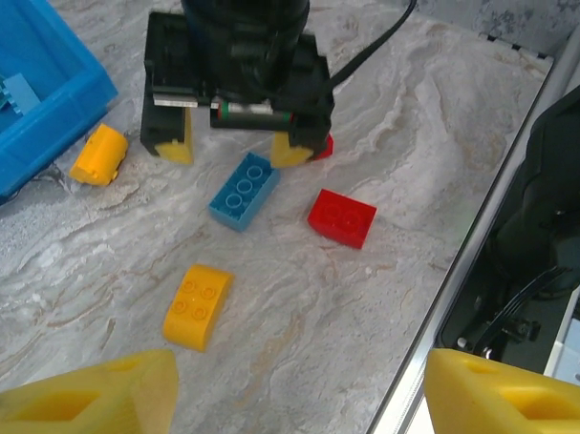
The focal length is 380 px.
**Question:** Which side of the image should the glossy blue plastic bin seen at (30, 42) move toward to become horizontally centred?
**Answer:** right

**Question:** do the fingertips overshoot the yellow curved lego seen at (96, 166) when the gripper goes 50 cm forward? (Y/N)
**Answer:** Y

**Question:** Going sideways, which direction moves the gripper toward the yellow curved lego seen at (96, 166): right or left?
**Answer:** left

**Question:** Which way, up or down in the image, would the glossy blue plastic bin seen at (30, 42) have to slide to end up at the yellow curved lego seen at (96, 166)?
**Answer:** down

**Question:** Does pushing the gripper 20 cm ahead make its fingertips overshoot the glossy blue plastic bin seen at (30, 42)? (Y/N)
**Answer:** N

